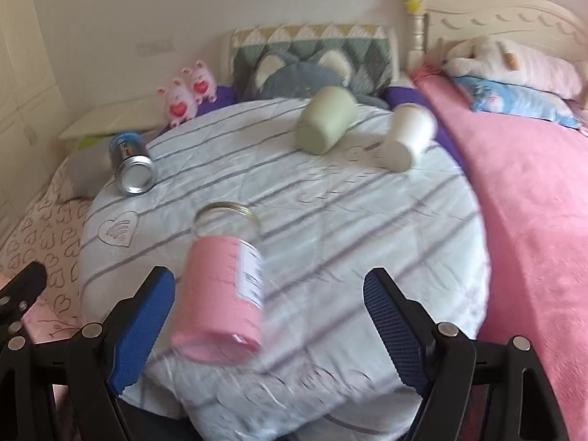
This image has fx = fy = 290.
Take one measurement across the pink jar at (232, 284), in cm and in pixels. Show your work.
Real size ≈ 6.4 cm
Endpoints: (181, 279), (262, 287)
Size in pixels = √((262 − 181)² + (287 − 279)²) = 81 px
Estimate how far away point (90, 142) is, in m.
1.275
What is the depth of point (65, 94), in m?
1.686
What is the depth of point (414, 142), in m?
0.351
